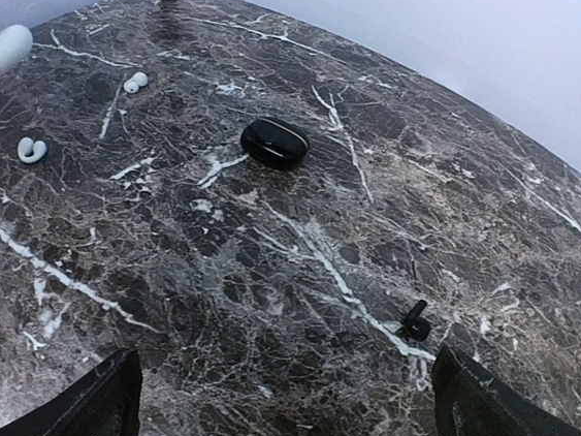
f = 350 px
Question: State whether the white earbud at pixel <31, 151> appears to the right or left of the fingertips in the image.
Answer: Left.

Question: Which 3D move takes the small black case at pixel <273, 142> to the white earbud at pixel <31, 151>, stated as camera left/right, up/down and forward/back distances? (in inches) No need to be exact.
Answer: 8 inches left, 0 inches down, 1 inch back.

